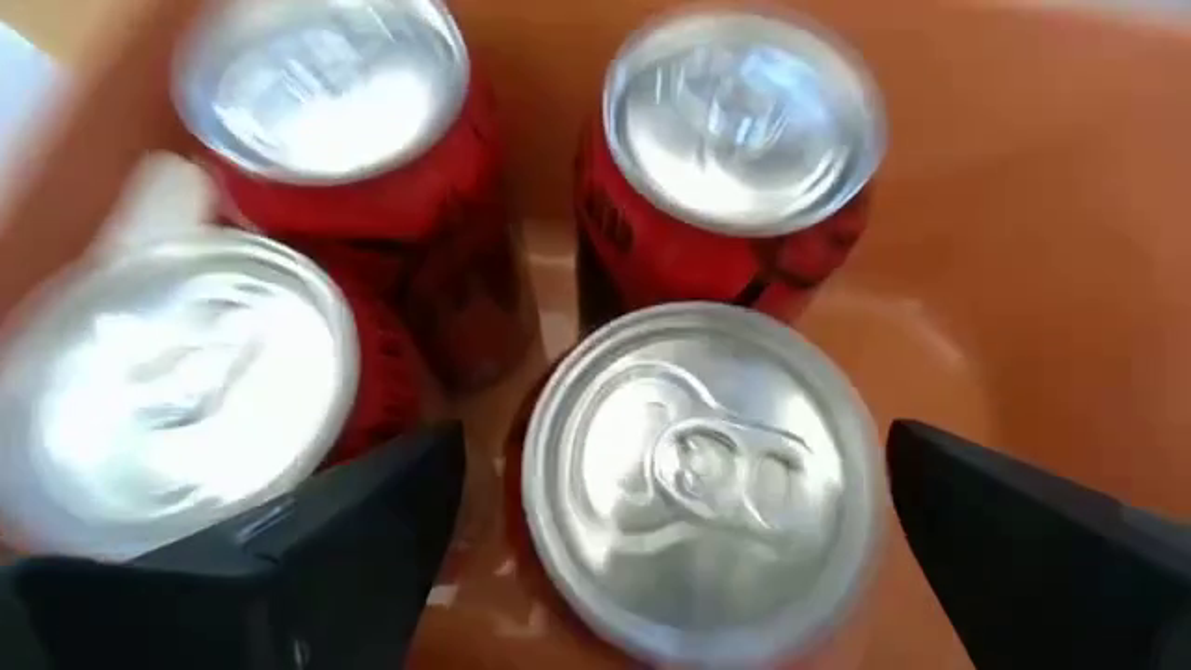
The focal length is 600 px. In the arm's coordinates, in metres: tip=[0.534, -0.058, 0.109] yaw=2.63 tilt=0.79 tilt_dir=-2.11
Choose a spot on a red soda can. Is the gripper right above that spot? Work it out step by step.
Red soda can: pixel (726, 164)
Going straight down, the gripper lands at: (656, 445)
Gap right in the picture: about 0.014 m
Gap up in the picture: about 0.051 m
Picture right, in the arm's axes = (cos(yaw), sin(yaw)) = (cos(2.63), sin(2.63)) = (-0.872, 0.490)
Picture up, in the arm's axes = (-sin(yaw), cos(yaw)) = (-0.490, -0.872)
Move = gap right * picture right + gap up * picture up = 0.014 * (-0.872, 0.490) + 0.051 * (-0.490, -0.872) = (-0.037, -0.038) m
New position = tip + move = (0.534, -0.058) + (-0.037, -0.038) = (0.497, -0.096) m
Length of the move = sqrt((-0.037)^2 + (-0.038)^2) = 0.053 m
Lined up (within 0.02 m)? 0.053 >= 0.02, so no
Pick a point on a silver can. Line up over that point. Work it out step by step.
Silver can: pixel (704, 475)
Going straight down, the gripper lands at: (656, 445)
Gap right in the picture: about 0.005 m
Gap up in the picture: about -0.009 m
Picture right, in the arm's axes = (cos(yaw), sin(yaw)) = (cos(2.63), sin(2.63)) = (-0.872, 0.490)
Picture up, in the arm's axes = (-sin(yaw), cos(yaw)) = (-0.490, -0.872)
Move = gap right * picture right + gap up * picture up = 0.005 * (-0.872, 0.490) + (-0.009) * (-0.490, -0.872) = (0.000, 0.010) m
New position = tip + move = (0.534, -0.058) + (0.000, 0.010) = (0.534, -0.048) m
Length of the move = sqrt(0.000^2 + 0.010^2) = 0.010 m
Already lined up (within 0.02 m)? 0.010 < 0.02, so yes
